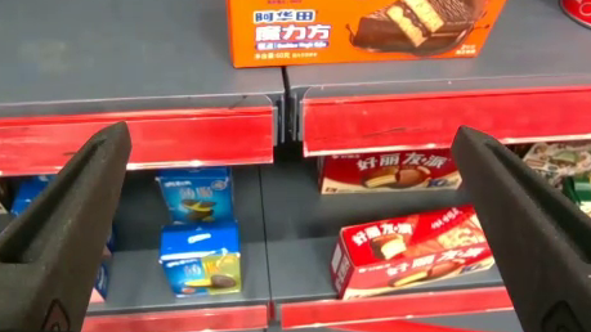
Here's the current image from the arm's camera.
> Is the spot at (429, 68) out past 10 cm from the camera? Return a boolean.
True
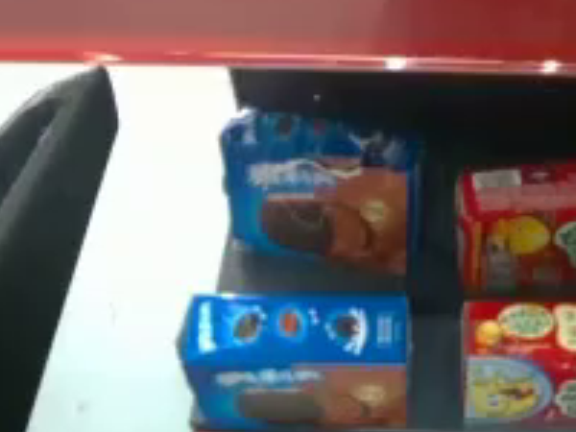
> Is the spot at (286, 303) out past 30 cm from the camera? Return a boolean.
True
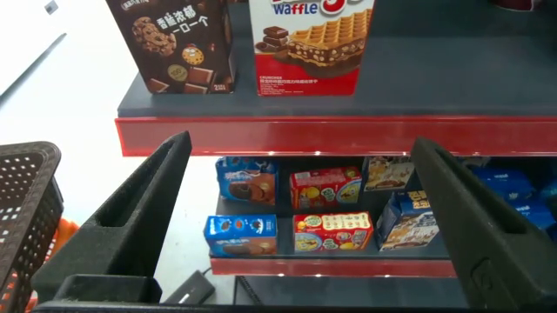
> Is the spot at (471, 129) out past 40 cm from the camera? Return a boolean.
False
